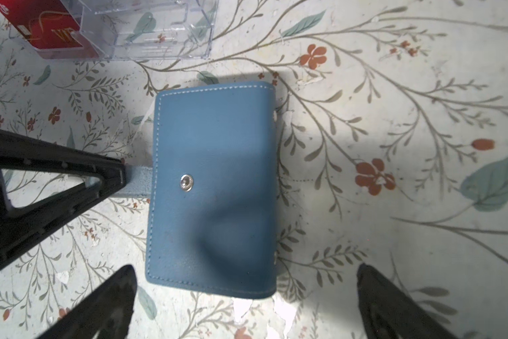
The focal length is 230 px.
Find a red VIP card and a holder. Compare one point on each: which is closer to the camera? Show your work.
Red VIP card: pixel (43, 24), depth ≈ 19.5 cm
Holder: pixel (213, 190), depth ≈ 11.9 cm
Comparison: 11.9 < 19.5
Closer: holder
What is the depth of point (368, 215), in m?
0.120
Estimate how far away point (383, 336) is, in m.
0.081
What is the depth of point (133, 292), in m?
0.090
